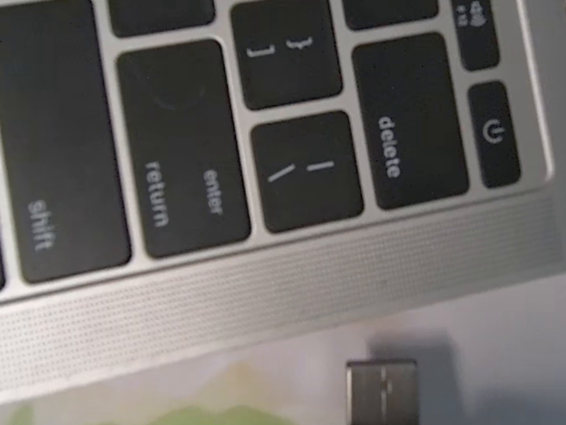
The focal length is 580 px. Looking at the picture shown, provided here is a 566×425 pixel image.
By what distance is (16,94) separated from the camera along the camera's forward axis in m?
0.10

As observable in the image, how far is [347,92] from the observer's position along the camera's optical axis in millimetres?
97

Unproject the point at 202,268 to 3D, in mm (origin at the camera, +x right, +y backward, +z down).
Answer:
(-12, -98, 8)

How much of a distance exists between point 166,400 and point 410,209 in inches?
2.01

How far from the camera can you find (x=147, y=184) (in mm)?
97

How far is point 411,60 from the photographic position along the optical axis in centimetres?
9.6

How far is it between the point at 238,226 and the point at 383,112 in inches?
1.18

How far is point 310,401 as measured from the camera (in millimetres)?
107

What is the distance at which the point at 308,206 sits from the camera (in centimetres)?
9.8

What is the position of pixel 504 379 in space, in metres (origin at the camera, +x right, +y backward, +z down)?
(0.042, -0.108, 0.028)

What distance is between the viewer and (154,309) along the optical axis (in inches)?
3.90

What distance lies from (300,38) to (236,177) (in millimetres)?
24

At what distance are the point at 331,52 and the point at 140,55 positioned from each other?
3.1 centimetres

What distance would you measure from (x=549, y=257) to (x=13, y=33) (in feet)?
0.31

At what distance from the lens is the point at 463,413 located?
10.8cm

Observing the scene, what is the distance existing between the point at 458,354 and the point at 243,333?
0.04m

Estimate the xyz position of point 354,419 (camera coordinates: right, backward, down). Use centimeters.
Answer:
(1.3, -10.0, 3.1)

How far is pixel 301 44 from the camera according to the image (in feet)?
0.31
